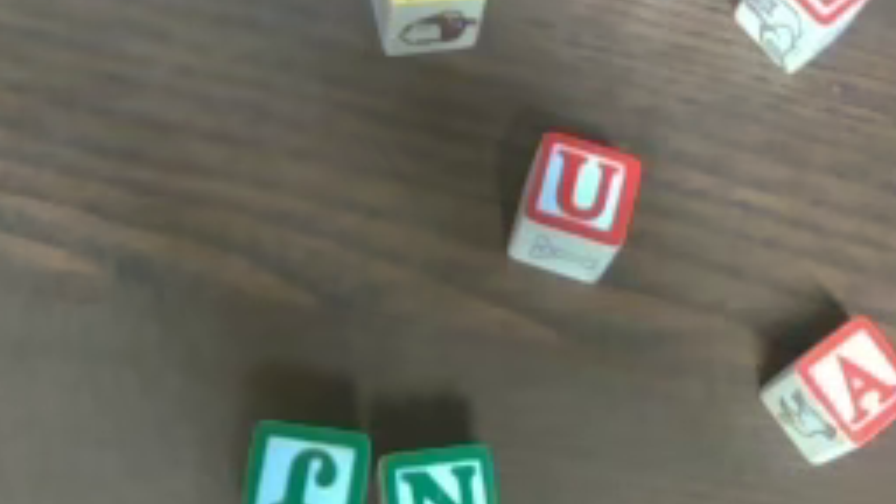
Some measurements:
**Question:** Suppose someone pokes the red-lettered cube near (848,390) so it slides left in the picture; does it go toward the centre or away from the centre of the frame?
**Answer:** Toward the centre.

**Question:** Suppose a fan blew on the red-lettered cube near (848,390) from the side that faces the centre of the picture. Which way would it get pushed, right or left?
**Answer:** Right.

